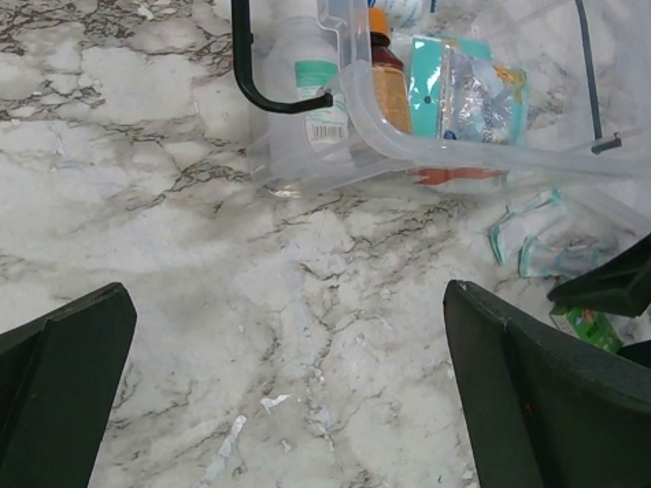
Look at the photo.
Q: How far into the scene is the point at (73, 93), counting from the camera? Tell me briefly.
A: In camera coordinates, the point at (73, 93) has a depth of 26.1 cm.
Q: Work out how far the point at (66, 428) is from the camera's viewpoint. Tell me briefly.
A: The point at (66, 428) is at a depth of 10.9 cm.
Q: The point at (605, 85): less than 19 cm from camera? Reply YES or NO.
A: NO
Q: Quick one: depth of the point at (91, 141)? Tell me briefly.
A: Along the camera's viewing axis, the point at (91, 141) is 26.3 cm out.
Q: what is distance of the point at (477, 89) to the camera
Tell me briefly.
A: Seen from the camera, the point at (477, 89) lies at a depth of 34.1 cm.
Q: Could you estimate how far the point at (95, 428) is from the camera? Tell me briefly.
A: From where the picture was taken, the point at (95, 428) is about 12.3 cm away.
Q: camera to the point at (439, 8) distance pls
Tell me briefly.
A: The point at (439, 8) has a depth from the camera of 39.6 cm.
